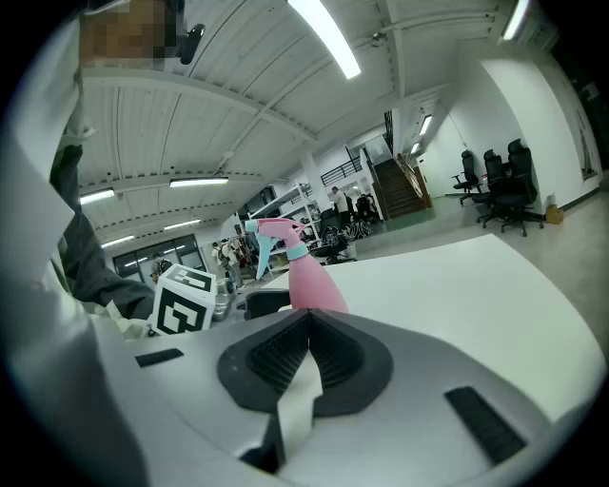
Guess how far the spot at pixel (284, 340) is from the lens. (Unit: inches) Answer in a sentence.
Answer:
The range from the camera to the spot at pixel (284, 340) is 3.0 inches.
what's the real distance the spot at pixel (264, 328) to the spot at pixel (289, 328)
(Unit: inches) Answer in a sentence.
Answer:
The spot at pixel (289, 328) lies at a distance from the spot at pixel (264, 328) of about 0.6 inches.
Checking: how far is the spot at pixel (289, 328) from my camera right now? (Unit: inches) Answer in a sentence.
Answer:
Seen from the camera, the spot at pixel (289, 328) lies at a depth of 3.2 inches.
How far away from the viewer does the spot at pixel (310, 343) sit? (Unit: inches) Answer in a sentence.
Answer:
The picture puts the spot at pixel (310, 343) at a depth of 3.9 inches.
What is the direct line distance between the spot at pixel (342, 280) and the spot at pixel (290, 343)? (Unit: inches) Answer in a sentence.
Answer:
Measured in 3D, the distance from the spot at pixel (342, 280) to the spot at pixel (290, 343) is 16.0 inches.
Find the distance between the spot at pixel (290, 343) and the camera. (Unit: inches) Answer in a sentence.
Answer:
Along the camera's viewing axis, the spot at pixel (290, 343) is 3.2 inches out.
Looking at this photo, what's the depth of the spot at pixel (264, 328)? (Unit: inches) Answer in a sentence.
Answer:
The spot at pixel (264, 328) lies at roughly 2.9 inches from the camera.
